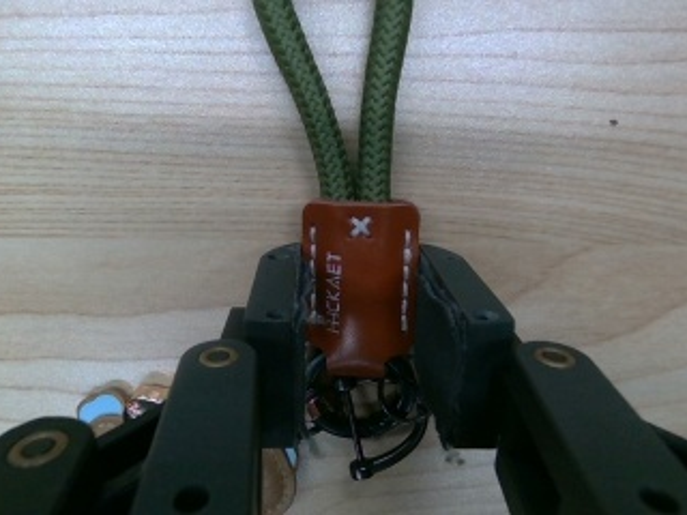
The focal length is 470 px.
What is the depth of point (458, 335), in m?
0.07
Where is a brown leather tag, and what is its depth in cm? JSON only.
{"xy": [361, 243], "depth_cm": 8.1}
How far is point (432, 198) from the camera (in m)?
0.10
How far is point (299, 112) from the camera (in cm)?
9.4
